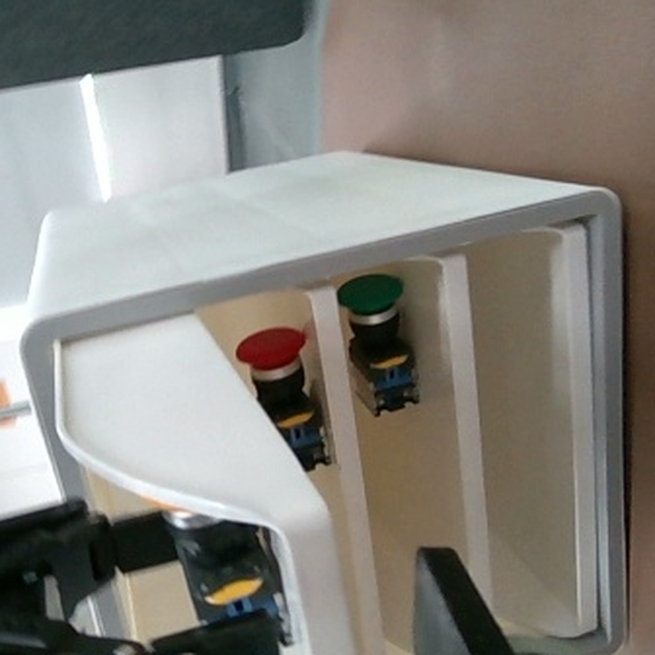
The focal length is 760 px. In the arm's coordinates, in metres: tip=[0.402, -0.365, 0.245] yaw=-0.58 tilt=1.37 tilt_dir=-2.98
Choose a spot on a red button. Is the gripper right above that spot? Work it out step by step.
Red button: at (268, 349)
Where the gripper would land: (303, 554)
Offset right in the picture ≈ -0.176 m
Offset up in the picture ≈ -0.148 m (measured in the arm's xy plane; from this camera angle, the point appears above the landing spot)
Picture right, in the arm's axes = (cos(yaw), sin(yaw)) = (cos(-0.58), sin(-0.58)) = (0.836, -0.548)
Picture up, in the arm's axes = (-sin(yaw), cos(yaw)) = (0.548, 0.836)
Move = offset right × picture right + offset up × picture up = -0.176 × (0.836, -0.548) + (-0.148) × (0.548, 0.836) = (-0.228, -0.027) m
Goal = tip + move = (0.402, -0.365) + (-0.228, -0.027) = (0.174, -0.392) m
Distance to move = √((-0.228)² + (-0.027)²) = 0.230 m
Lined up (within 0.02 m)? 0.230 ≥ 0.02, so no
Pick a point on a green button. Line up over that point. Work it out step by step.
Green button: at (373, 293)
Where the gripper would land: (303, 554)
Offset right in the picture ≈ -0.200 m (measured in the arm's xy plane; from this camera angle, the point appears right of the landing spot)
Offset up in the picture ≈ -0.150 m (measured in the arm's xy plane; from this camera angle, the point appears above the landing spot)
Picture right, in the arm's axes = (cos(yaw), sin(yaw)) = (cos(-0.58), sin(-0.58)) = (0.836, -0.548)
Picture up, in the arm's axes = (-sin(yaw), cos(yaw)) = (0.548, 0.836)
Move = offset right × picture right + offset up × picture up = -0.200 × (0.836, -0.548) + (-0.150) × (0.548, 0.836) = (-0.249, -0.016) m
Goal = tip + move = (0.402, -0.365) + (-0.249, -0.016) = (0.153, -0.381) m
Distance to move = √((-0.249)² + (-0.016)²) = 0.250 m
Lined up already (within 0.02 m)? 0.250 ≥ 0.02, so no
